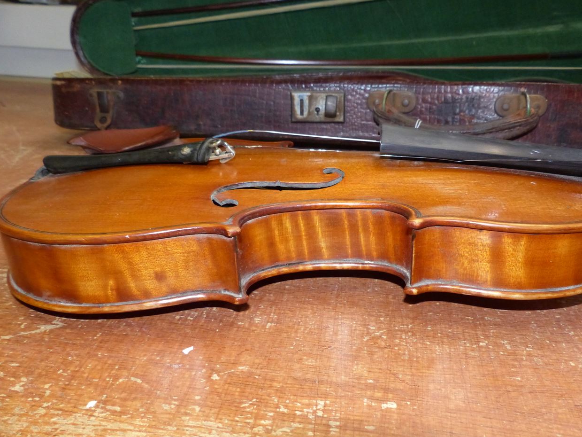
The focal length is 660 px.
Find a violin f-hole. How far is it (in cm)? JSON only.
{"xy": [275, 186], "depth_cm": 44.2}
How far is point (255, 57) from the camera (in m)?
0.745
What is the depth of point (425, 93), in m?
0.598
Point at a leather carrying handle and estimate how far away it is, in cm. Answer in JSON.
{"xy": [478, 128], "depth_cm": 54.4}
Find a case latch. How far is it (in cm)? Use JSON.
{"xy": [103, 106], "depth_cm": 65.9}
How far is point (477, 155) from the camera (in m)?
0.460
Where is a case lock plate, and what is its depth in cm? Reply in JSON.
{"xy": [317, 106], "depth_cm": 61.5}
